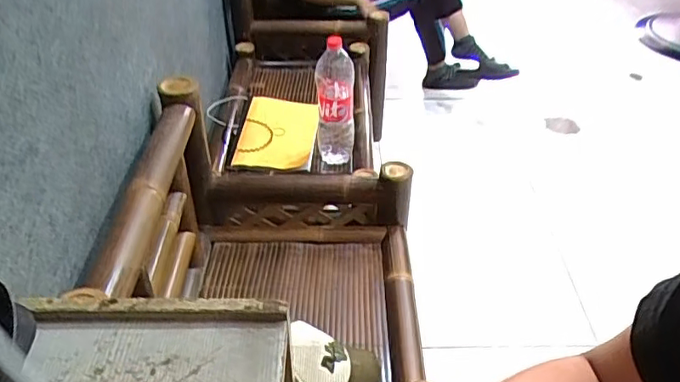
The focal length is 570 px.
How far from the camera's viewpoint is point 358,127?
149.5cm

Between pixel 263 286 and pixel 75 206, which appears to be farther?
pixel 263 286

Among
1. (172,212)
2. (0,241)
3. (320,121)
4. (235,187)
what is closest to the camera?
(0,241)

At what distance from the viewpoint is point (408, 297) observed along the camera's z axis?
3.725 ft

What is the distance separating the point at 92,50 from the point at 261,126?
0.692 metres

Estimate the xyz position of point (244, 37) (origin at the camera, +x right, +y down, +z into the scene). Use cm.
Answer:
(-31.6, -50.7, 187.1)

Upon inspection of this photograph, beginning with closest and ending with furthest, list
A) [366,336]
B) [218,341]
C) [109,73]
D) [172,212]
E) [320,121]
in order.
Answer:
1. [218,341]
2. [109,73]
3. [172,212]
4. [366,336]
5. [320,121]

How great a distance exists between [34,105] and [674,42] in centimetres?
246.6

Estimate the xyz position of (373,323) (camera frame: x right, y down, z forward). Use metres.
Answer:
(0.068, 0.267, 1.145)

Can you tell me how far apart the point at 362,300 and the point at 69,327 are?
0.850 m

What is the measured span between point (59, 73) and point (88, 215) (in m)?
0.208

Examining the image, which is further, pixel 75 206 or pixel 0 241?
pixel 75 206

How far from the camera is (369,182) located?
49.44 inches

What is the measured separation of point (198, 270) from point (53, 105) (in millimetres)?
489

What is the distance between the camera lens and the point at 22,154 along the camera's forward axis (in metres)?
0.669

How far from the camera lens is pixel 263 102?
5.266 ft

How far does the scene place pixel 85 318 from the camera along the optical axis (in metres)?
0.364

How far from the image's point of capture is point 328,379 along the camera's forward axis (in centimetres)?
90.3

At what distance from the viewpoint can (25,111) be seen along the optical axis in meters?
0.678

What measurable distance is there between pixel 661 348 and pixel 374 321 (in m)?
0.833

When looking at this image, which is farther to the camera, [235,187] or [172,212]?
[235,187]

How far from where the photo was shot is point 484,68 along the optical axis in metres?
2.051

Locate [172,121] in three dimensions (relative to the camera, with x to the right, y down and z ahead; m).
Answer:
(-0.299, -0.123, 1.008)
